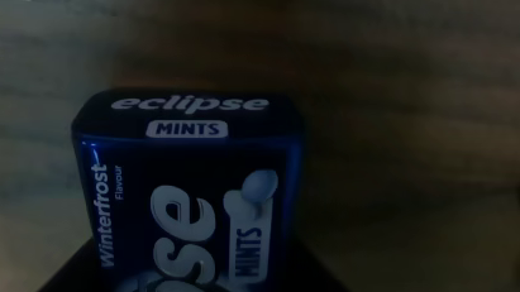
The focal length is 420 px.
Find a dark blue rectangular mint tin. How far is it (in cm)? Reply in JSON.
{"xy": [189, 153], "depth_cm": 6.3}
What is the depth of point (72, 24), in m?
0.082
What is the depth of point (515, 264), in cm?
10.0
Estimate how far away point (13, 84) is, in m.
0.087
